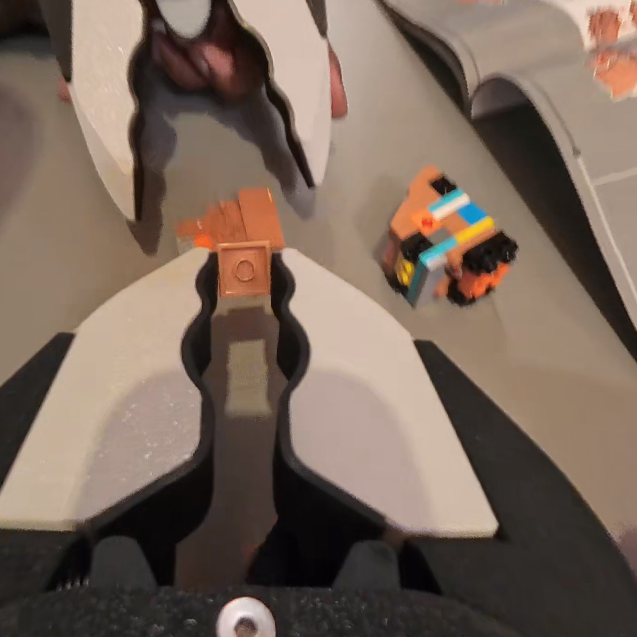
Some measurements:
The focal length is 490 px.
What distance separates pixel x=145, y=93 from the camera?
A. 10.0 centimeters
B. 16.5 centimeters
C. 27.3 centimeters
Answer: C.
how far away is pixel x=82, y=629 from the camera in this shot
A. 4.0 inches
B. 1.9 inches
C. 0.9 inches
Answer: B.
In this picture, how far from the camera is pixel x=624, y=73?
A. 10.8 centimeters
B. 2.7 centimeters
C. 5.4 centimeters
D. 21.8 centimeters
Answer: D.
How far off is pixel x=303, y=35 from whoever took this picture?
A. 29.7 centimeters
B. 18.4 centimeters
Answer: B.
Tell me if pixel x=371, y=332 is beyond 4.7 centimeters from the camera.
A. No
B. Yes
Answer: B.
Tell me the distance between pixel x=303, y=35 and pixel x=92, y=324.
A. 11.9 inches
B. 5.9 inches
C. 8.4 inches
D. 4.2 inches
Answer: B.
